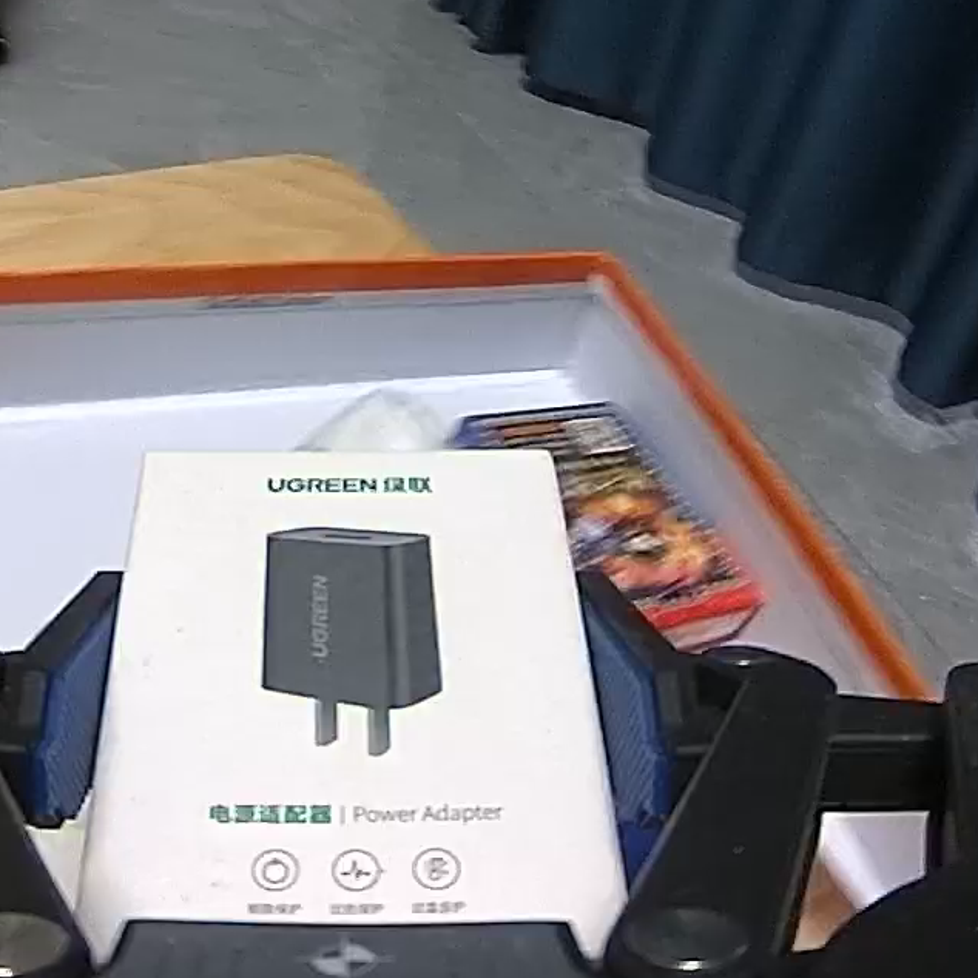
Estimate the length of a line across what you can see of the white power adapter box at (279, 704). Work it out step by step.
Actual span ≈ 4.9 cm
Opposite edges: (104, 706), (594, 703)
Span in the image = sqrt((594 - 104)^2 + (706 - 703)^2) = 490 px
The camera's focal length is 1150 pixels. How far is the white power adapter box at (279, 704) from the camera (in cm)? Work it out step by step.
Distance from the camera = focal length * actual span / span in the image = 1150 * 4.9 / 490 = 11.5 cm
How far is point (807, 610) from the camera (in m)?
0.287
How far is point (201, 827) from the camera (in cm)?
9.7
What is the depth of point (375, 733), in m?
0.106
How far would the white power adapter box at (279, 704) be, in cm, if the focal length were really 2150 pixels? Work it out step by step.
Distance from the camera = focal length * actual span / span in the image = 2150 * 4.9 / 490 = 21.5 cm
